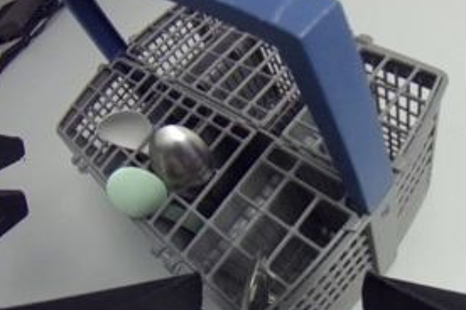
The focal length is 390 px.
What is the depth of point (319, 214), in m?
0.166
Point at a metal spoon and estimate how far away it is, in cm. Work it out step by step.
Location: (178, 152)
Endpoints: (156, 130), (202, 184)
Apparent size = √((202 - 156)² + (184 - 130)²) = 71 px
Actual size ≈ 3.3 cm
Depth = focal length × actual size / apparent size = 390 × 3.3 / 71 = 18.1 cm
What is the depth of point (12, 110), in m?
0.528
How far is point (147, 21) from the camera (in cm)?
50.3
